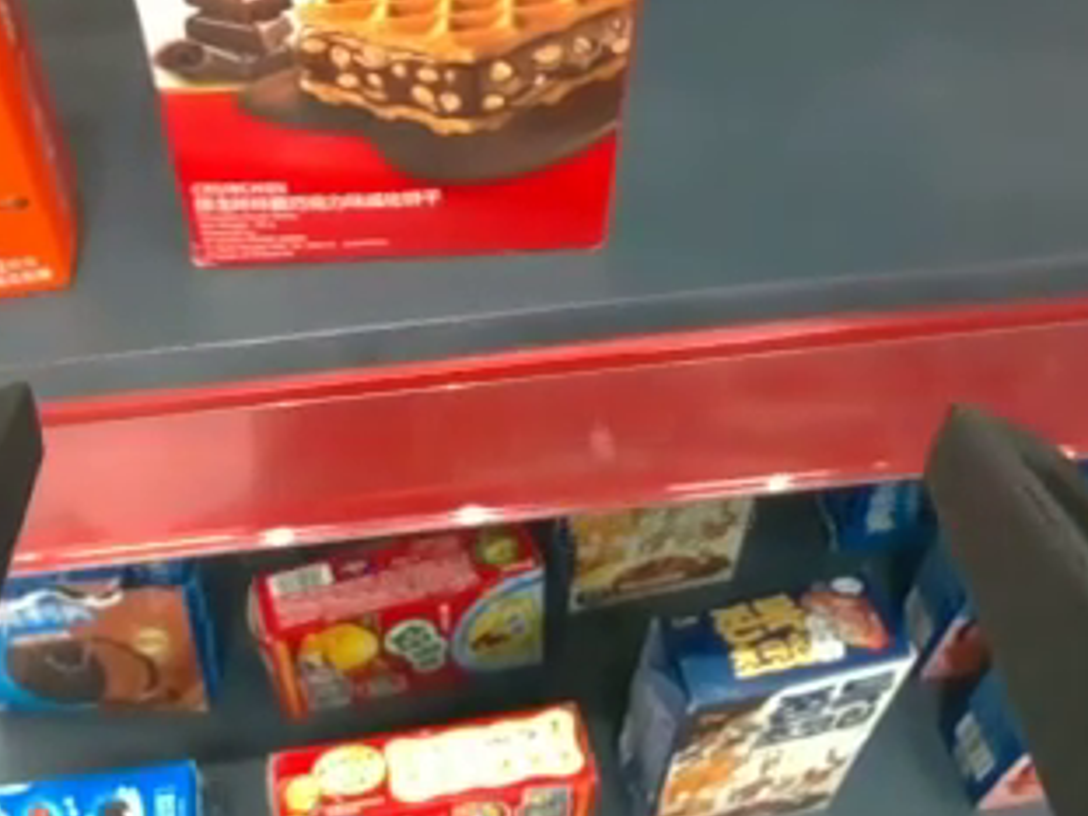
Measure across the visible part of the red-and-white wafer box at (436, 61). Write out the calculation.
Physical size: about 9.3 cm
Edge pixels: (155, 61), (627, 61)
Size in pixels = 627 - 155 = 472 px
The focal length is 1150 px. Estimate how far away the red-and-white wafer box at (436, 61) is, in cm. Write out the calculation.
Depth = focal length * physical size / size in pixels = 1150 * 9.3 / 472 = 22.7 cm
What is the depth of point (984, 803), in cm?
58.2
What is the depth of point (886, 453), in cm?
26.9
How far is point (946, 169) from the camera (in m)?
0.275
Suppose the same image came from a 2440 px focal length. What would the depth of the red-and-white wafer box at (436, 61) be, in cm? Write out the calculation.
Depth = focal length * physical size / size in pixels = 2440 * 9.3 / 472 = 48.1 cm
